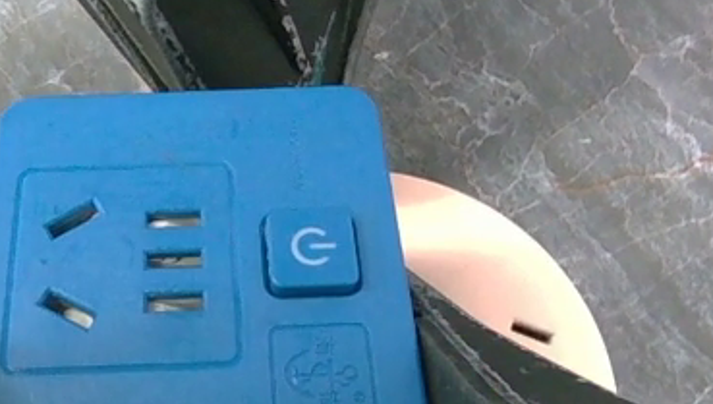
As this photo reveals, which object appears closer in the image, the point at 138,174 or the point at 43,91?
the point at 138,174

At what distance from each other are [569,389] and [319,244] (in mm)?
36

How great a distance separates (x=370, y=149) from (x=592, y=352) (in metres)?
0.07

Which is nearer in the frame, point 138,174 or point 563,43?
point 138,174

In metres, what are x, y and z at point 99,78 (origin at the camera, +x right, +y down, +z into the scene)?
(-0.078, -0.038, 0.246)

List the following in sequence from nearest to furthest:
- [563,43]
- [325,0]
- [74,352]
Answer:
[74,352], [325,0], [563,43]

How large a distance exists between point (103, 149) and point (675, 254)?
0.14 metres

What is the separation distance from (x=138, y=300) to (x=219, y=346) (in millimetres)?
12

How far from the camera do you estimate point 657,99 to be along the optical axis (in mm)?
224

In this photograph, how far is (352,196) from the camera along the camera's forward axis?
120 millimetres

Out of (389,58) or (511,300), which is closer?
(511,300)

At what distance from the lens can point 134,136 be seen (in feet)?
0.39

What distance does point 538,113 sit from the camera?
22.6cm

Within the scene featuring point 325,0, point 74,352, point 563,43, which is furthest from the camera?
point 563,43

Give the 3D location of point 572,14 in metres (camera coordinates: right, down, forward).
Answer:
(0.057, -0.050, 0.236)

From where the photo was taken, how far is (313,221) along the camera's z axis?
0.11 metres

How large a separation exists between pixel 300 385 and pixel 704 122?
152 millimetres

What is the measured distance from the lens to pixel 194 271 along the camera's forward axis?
0.360ft

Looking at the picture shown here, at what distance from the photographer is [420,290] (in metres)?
0.13

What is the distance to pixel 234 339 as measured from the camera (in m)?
0.11

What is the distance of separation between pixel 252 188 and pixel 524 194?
0.11 m

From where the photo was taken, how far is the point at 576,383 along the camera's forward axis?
98mm

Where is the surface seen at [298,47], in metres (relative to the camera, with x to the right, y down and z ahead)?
(-0.012, -0.030, 0.162)
